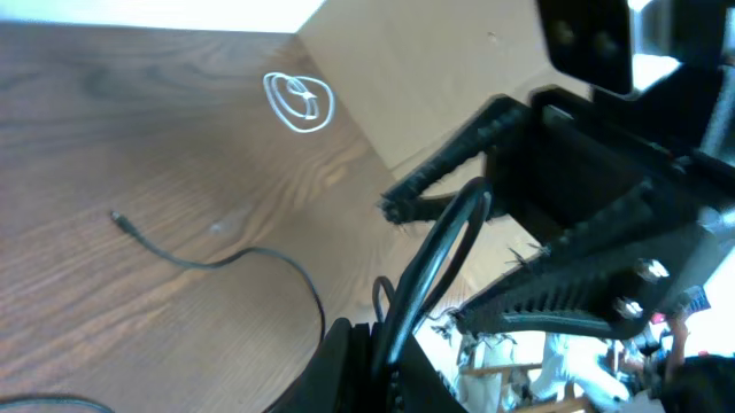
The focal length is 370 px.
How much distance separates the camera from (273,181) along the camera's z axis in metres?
0.606

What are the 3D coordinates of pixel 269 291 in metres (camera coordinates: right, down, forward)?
(-0.135, 0.114, 0.500)

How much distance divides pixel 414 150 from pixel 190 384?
0.681 meters

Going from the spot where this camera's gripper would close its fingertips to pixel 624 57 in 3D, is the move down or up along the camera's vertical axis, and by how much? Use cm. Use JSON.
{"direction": "up", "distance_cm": 8.4}

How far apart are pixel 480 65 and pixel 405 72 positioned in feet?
0.530

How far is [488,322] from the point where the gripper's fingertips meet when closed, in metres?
0.056

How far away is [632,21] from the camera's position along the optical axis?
0.112 metres

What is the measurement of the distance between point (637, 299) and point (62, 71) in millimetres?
562

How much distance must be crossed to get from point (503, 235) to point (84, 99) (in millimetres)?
834

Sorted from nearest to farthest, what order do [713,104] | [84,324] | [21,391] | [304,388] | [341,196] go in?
[304,388]
[713,104]
[21,391]
[84,324]
[341,196]

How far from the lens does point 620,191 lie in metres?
0.144

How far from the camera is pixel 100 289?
0.352 m

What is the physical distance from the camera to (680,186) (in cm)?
12.5

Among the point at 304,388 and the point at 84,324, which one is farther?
the point at 84,324

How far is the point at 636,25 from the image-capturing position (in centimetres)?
11.3

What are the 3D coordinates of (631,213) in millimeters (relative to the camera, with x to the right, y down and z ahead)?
(90, 2, 128)

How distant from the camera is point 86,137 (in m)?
0.407

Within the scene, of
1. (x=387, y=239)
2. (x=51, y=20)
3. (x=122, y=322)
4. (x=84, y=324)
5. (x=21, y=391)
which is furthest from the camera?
(x=387, y=239)

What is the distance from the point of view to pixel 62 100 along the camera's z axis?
1.330 ft

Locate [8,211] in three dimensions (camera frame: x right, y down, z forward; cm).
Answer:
(-31.9, 0.4, 32.6)

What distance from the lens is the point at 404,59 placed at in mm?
821

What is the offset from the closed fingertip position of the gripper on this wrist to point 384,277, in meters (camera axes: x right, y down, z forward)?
(0.028, 0.102, 0.625)

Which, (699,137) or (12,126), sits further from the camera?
(12,126)

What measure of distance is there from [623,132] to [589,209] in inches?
1.35

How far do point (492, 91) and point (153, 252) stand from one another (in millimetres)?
689

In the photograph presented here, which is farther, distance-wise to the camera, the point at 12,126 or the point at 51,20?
the point at 51,20

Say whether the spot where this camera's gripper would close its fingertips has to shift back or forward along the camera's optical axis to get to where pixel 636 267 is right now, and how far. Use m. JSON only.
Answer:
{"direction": "forward", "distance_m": 0.025}
